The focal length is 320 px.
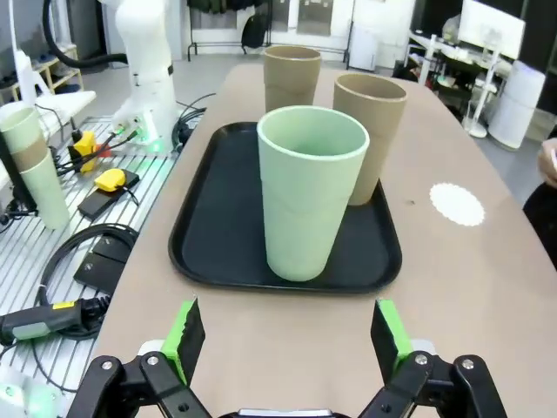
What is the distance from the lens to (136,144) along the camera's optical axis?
2.423ft

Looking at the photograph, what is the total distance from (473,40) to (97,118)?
9.641ft

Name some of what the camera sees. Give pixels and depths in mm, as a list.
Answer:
- green cup (309, 186): 223 mm

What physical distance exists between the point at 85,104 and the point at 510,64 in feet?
12.259

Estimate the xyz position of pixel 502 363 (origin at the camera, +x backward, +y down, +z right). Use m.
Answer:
(-0.252, 0.154, 0.238)

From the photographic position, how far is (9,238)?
0.516 metres

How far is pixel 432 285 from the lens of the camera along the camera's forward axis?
328 millimetres

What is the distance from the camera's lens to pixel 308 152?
0.290 meters

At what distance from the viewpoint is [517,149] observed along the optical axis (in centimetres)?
252.2

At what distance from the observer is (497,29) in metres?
1.985

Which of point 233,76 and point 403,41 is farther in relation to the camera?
point 403,41

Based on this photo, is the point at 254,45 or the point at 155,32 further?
the point at 254,45

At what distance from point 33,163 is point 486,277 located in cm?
73.0

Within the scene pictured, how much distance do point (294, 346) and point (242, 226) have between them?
16.0 cm

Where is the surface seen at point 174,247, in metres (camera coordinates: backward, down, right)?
(-0.335, 0.031, -0.116)

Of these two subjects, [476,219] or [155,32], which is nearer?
[476,219]

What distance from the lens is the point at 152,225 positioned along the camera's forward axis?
1.222 ft

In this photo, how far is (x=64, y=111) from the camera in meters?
0.806
